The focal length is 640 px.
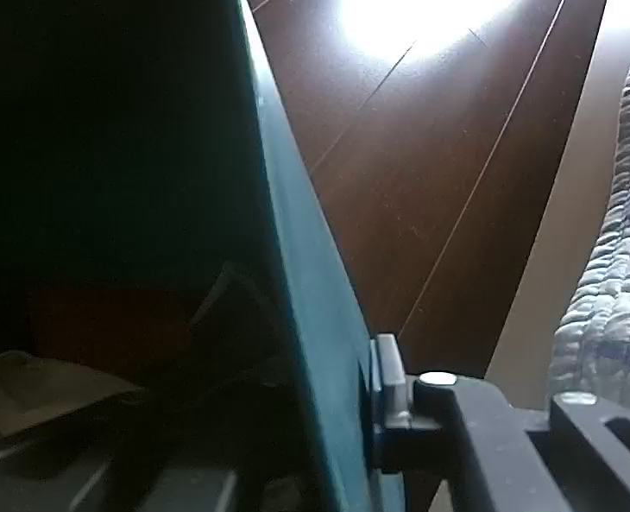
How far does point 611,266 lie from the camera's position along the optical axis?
0.271 meters

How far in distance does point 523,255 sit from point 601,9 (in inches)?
22.01

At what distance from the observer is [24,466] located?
0.069 meters

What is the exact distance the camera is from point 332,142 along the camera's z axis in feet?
1.836

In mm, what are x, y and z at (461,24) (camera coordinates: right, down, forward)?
(174, -277, 726)

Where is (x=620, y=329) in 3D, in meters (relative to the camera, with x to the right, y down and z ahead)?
(0.117, 0.030, 0.227)

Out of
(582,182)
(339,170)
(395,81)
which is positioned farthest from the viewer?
(395,81)

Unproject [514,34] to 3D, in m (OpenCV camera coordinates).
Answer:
(0.259, -0.286, 0.776)

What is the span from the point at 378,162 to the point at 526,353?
308 mm

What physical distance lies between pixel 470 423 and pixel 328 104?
0.516m

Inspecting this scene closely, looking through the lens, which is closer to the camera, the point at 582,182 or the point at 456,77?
the point at 582,182

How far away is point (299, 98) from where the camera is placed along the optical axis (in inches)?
22.08

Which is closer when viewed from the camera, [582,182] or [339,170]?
[582,182]

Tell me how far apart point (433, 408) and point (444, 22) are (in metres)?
0.692

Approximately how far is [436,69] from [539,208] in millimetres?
187

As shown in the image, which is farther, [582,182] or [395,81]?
[395,81]

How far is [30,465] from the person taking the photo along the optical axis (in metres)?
0.069

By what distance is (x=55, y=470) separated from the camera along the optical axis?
0.069 metres

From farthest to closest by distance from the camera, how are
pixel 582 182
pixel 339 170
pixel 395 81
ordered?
pixel 395 81 → pixel 339 170 → pixel 582 182

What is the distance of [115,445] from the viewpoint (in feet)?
0.249

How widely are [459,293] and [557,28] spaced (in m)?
0.501

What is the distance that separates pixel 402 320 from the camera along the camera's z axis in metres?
0.520

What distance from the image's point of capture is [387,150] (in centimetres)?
58.7
